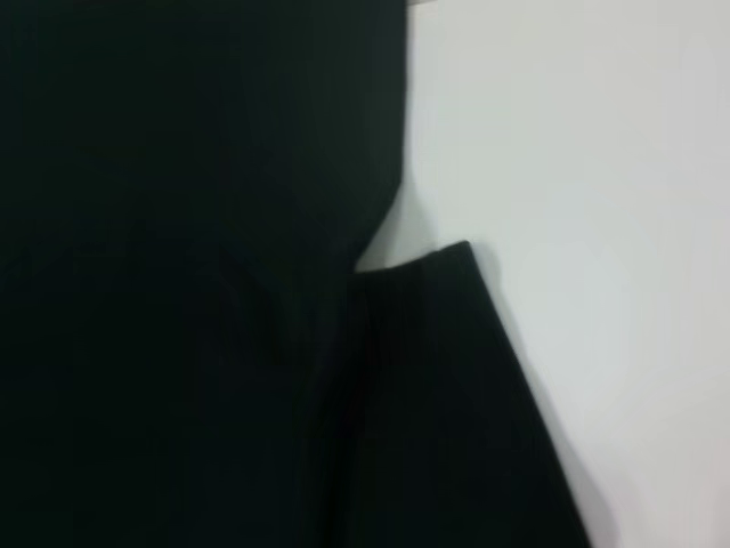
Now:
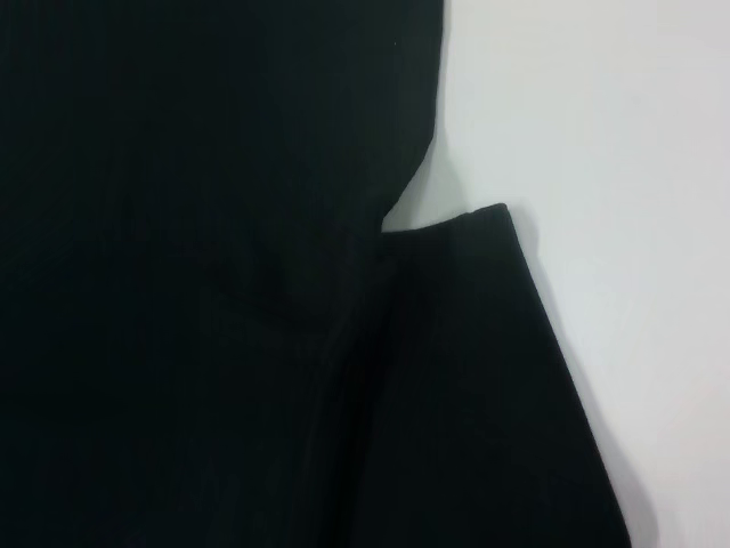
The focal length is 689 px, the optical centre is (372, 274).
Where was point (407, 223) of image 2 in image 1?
[382, 261]
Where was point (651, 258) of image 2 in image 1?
[602, 282]
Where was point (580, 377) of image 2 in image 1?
[542, 395]
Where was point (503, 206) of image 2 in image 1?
[467, 243]
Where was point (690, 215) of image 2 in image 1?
[636, 240]
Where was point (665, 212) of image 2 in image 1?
[613, 239]
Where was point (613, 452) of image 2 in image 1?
[573, 463]
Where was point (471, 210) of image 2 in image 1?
[439, 247]
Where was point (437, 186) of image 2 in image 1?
[408, 224]
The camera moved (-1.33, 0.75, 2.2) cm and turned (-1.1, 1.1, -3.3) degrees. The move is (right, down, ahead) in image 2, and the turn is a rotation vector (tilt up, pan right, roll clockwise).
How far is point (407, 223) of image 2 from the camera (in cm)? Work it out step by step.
Match in image 1: (382, 261)
Lens distortion: small
Without the rotation = (382, 261) rotated by (1.1, -1.1, 3.3) degrees = (370, 248)
Disparity in x = 370 - 407 = -37 px
Pixels from centre = 370 - 372 = -2 px
Depth = (focal length * move right - pixels from centre * move ahead) / disparity = (689 * (-1.33) - (-2) * 2.2) / (-37) = (-916.37 - (-4.4)) / (-37) = -911.97 / (-37) = 24.6 cm
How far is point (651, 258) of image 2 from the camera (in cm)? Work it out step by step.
Match in image 1: (602, 282)
Lens distortion: small
Without the rotation = (602, 282) rotated by (1.1, -1.1, 3.3) degrees = (587, 282)
Disparity in x = 587 - 651 = -64 px
Pixels from centre = 587 - 372 = 215 px
Depth = (focal length * move right - pixels from centre * move ahead) / disparity = (689 * (-1.33) - 215 * 2.2) / (-64) = (-916.37 - 473) / (-64) = -1389.37 / (-64) = 21.7 cm
